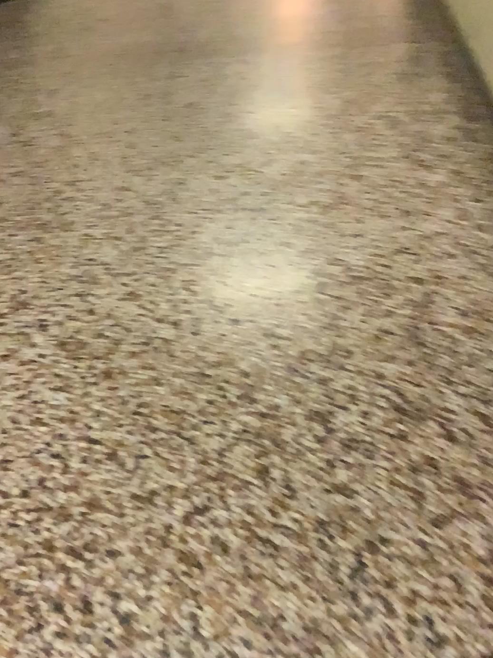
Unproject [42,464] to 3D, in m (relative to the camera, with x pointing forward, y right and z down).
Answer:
(1.65, -0.45, 0.30)

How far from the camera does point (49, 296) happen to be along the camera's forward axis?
2.16 meters

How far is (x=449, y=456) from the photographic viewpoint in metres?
1.58

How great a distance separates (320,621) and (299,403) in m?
0.54

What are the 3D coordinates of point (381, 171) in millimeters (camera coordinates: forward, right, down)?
(2636, 467, -545)

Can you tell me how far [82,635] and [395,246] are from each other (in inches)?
55.3

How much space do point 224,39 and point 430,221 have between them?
2207 mm

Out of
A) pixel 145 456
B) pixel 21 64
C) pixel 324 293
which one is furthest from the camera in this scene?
pixel 21 64

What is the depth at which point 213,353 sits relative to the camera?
191cm

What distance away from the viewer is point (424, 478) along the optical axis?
60.8 inches

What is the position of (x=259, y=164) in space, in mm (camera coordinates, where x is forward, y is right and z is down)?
(2759, 50, -600)

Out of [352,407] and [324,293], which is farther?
[324,293]

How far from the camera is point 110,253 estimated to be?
7.63ft

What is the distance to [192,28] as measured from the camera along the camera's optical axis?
4.25 metres

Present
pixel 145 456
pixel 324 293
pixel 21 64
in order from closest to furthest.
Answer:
pixel 145 456 < pixel 324 293 < pixel 21 64

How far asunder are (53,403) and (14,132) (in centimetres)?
179

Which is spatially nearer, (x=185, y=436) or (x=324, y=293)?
(x=185, y=436)

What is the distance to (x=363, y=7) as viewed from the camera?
4283 mm

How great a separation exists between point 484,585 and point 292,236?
1.27m

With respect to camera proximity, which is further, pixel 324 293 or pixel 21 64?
pixel 21 64

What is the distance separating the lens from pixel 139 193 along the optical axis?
2.64 metres

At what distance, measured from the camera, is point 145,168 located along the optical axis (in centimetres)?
280

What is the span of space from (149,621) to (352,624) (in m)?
0.35
